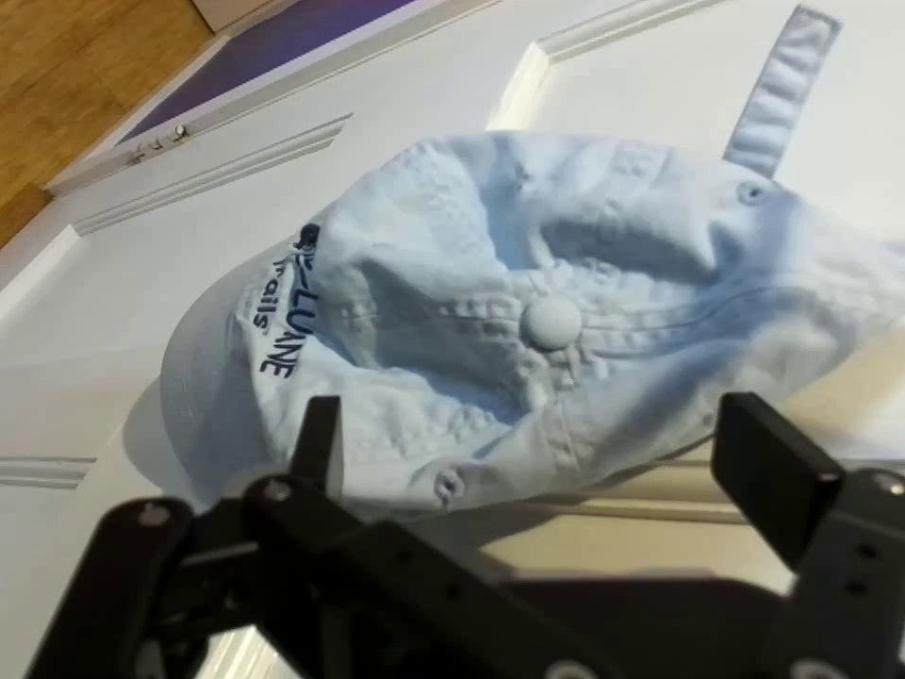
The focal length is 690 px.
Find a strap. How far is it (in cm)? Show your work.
Position in the image: (764, 128)
Edges: (758, 79), (805, 100)
Apparent size = sqrt((805 - 758)**2 + (100 - 79)**2) = 51 px
True size ~ 1.5 cm
Depth = focal length * true size / apparent size = 690 * 1.5 / 51 = 20.3 cm
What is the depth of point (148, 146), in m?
0.949
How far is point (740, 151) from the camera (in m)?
0.217
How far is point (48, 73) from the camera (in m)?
1.150
